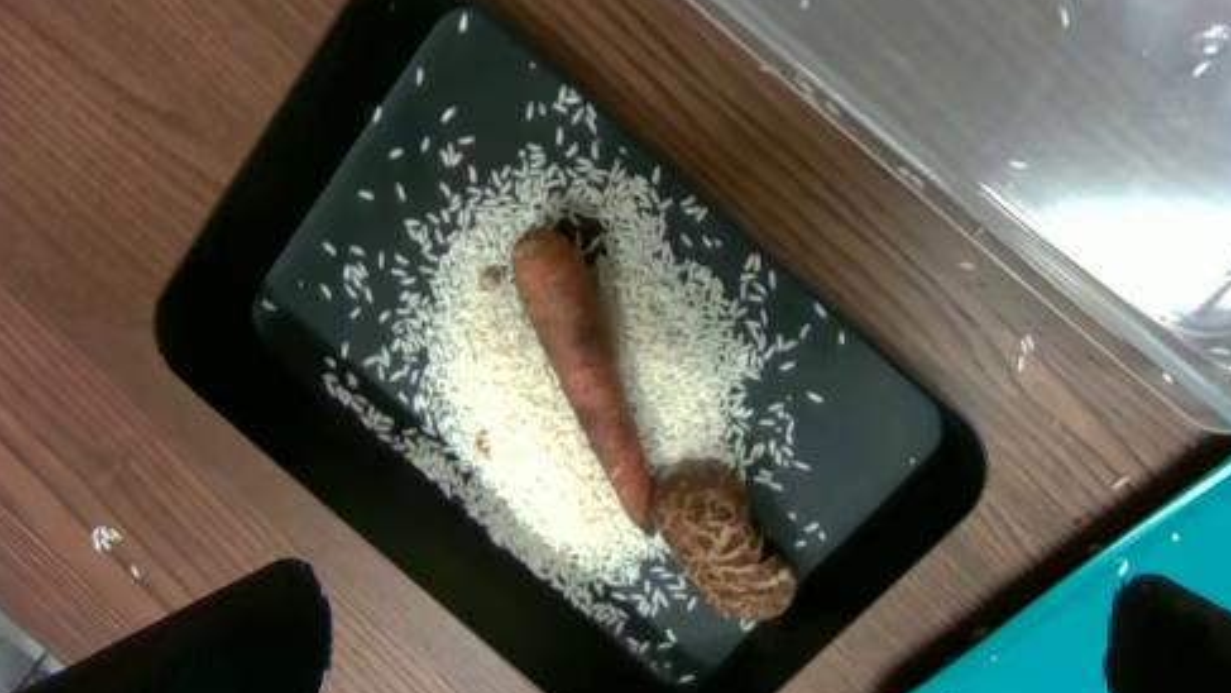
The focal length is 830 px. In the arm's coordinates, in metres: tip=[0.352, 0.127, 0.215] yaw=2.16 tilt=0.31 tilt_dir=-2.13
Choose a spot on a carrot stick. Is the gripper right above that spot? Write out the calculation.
Carrot stick: pixel (547, 261)
Where the gripper would land: (795, 308)
Error right in the picture ≈ -0.089 m
Error up in the picture ≈ 0.018 m
Picture right, in the arm's axes = (cos(yaw), sin(yaw)) = (cos(2.16), sin(2.16)) = (-0.556, 0.831)
Picture up, in the arm's axes = (-sin(yaw), cos(yaw)) = (-0.831, -0.556)
Move = error right * picture right + error up * picture up = -0.089 * (-0.556, 0.831) + 0.018 * (-0.831, -0.556) = (0.035, -0.084) m
Goal = tip + move = (0.352, 0.127) + (0.035, -0.084) = (0.387, 0.043) m
Distance to move = sqrt(0.035^2 + (-0.084)^2) = 0.091 m
Lined up (within 0.02 m)? 0.091 >= 0.02, so no
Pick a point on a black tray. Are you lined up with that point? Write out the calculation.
Black tray: pixel (254, 335)
Where the gripper would land: (795, 308)
Error right in the picture ≈ -0.228 m
Error up in the picture ≈ -0.019 m
Picture right, in the arm's axes = (cos(yaw), sin(yaw)) = (cos(2.16), sin(2.16)) = (-0.556, 0.831)
Picture up, in the arm's axes = (-sin(yaw), cos(yaw)) = (-0.831, -0.556)
Move = error right * picture right + error up * picture up = -0.228 * (-0.556, 0.831) + (-0.019) * (-0.831, -0.556) = (0.143, -0.179) m
Goal = tip + move = (0.352, 0.127) + (0.143, -0.179) = (0.495, -0.052) m
Distance to move = sqrt(0.143^2 + (-0.179)^2) = 0.229 m
Lined up (within 0.02 m)? 0.229 >= 0.02, so no
